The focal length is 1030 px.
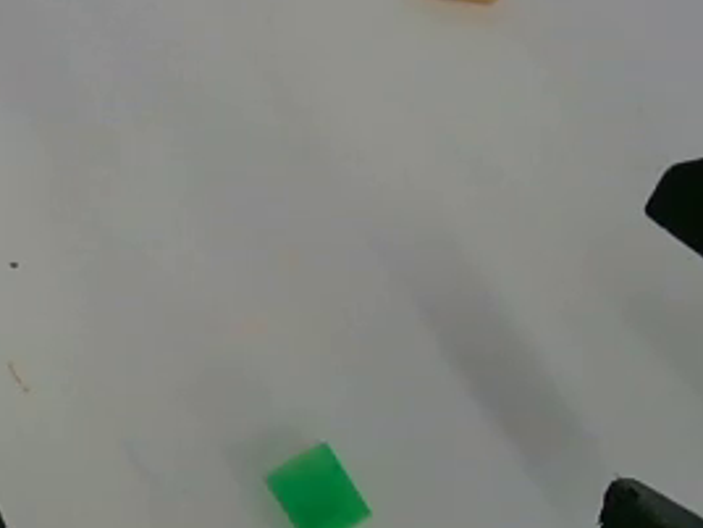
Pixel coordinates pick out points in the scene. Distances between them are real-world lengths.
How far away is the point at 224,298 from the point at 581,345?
0.152 meters

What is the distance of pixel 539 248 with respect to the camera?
455mm

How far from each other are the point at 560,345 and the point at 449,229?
67mm

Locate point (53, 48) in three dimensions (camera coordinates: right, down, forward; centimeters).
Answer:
(-12.3, -8.8, 42.9)

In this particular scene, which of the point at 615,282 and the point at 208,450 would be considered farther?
the point at 615,282

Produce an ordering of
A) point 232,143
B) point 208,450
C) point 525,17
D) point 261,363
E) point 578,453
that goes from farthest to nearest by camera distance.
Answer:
1. point 525,17
2. point 232,143
3. point 578,453
4. point 261,363
5. point 208,450

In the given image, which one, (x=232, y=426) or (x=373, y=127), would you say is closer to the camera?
(x=232, y=426)

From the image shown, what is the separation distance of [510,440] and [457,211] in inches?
4.19

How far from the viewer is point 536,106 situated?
0.504m

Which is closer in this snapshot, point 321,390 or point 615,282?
point 321,390

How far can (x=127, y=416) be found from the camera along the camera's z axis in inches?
13.82

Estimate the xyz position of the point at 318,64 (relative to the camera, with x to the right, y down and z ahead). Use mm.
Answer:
(-15, -88, 472)

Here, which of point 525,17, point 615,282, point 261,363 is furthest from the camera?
point 525,17

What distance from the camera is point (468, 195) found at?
458 mm

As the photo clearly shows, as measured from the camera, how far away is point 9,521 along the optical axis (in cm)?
31.9

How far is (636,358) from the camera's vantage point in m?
0.440

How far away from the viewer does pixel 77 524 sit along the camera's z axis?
325 mm

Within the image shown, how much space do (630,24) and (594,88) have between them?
0.059m

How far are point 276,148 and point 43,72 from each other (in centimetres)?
9.9

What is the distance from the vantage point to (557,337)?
0.431m

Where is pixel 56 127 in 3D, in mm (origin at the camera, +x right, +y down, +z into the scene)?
(-116, -53, 408)

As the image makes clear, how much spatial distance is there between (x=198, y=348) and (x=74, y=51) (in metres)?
0.144

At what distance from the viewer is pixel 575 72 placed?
527mm
